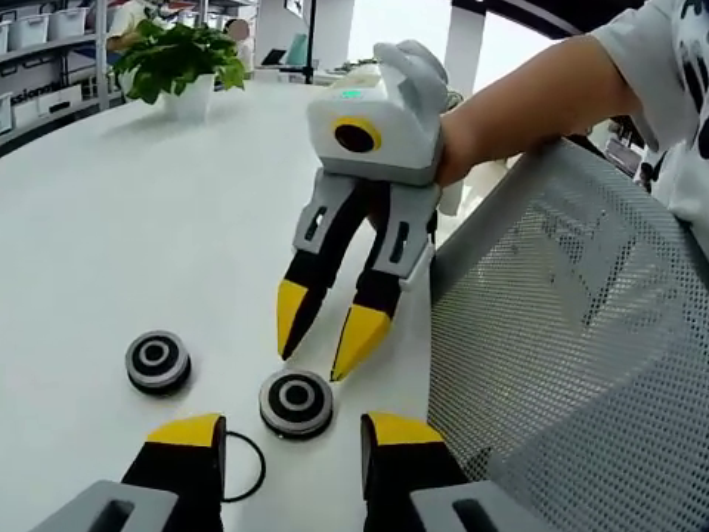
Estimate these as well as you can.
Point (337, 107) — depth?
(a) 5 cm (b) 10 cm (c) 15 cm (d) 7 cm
(c)

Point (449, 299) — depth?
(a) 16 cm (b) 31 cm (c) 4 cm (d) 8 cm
(b)

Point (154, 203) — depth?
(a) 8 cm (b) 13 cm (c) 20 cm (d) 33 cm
(d)

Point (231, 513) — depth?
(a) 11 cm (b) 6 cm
(a)

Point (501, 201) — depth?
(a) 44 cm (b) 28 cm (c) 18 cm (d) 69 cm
(b)

